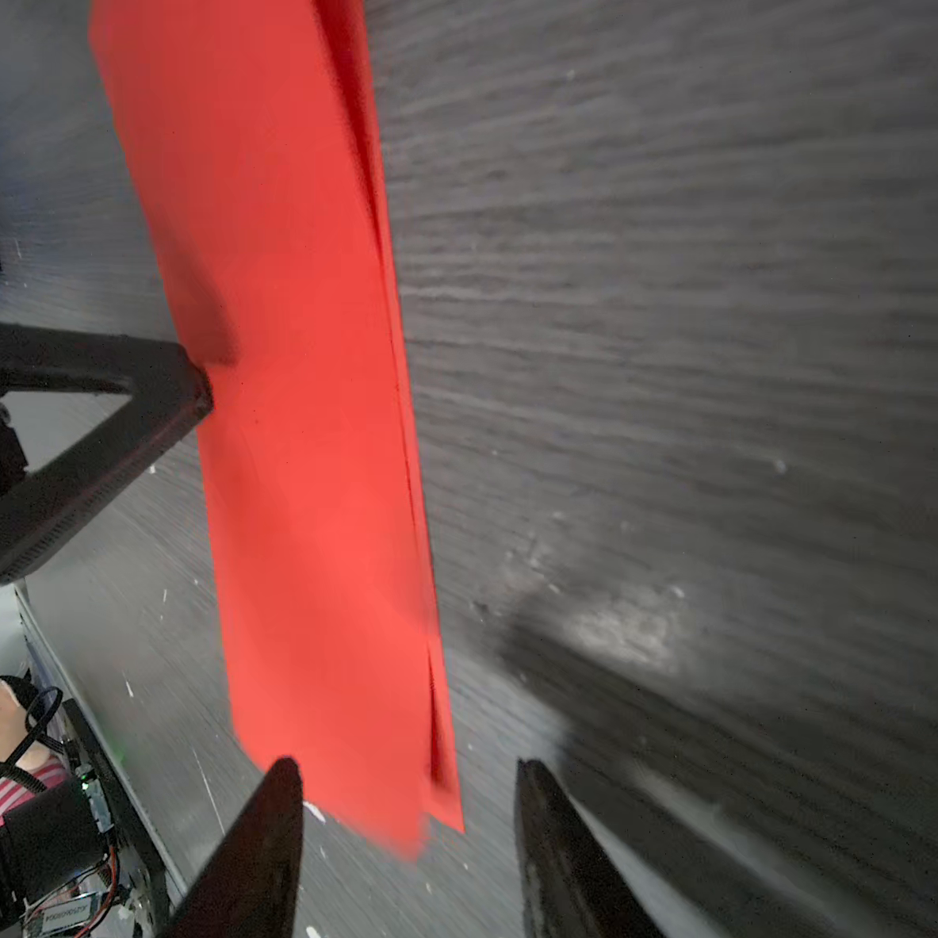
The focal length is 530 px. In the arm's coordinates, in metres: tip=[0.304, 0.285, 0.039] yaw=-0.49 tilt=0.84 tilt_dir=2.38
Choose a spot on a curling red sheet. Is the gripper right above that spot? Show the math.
Curling red sheet: pixel (239, 87)
Where the gripper would land: (485, 722)
Gap right in the picture: about -0.063 m
Gap up in the picture: about 0.120 m
Picture right, in the arm's axes = (cos(yaw), sin(yaw)) = (cos(-0.49), sin(-0.49)) = (0.882, -0.471)
Picture up, in the arm's axes = (-sin(yaw), cos(yaw)) = (0.471, 0.882)
Move = gap right * picture right + gap up * picture up = -0.063 * (0.882, -0.471) + 0.120 * (0.471, 0.882) = (0.001, 0.136) m
Goal = tip + move = (0.304, 0.285) + (0.001, 0.136) = (0.305, 0.421) m
Length of the move = sqrt(0.001^2 + 0.136^2) = 0.136 m
Lined up (within 0.02 m)? 0.136 >= 0.02, so no
